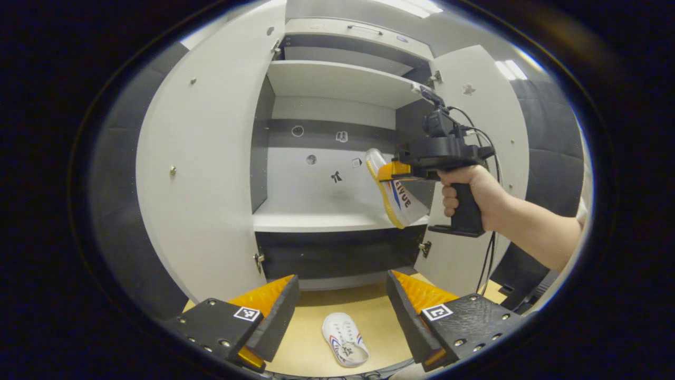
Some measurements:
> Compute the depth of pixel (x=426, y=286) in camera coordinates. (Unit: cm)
About 9.6 cm
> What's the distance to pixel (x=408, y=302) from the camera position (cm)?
About 8.4 cm
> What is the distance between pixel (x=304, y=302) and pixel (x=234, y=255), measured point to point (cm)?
About 32.9 cm
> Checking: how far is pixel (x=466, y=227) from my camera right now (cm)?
About 15.7 cm
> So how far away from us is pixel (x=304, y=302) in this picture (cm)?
About 40.9 cm
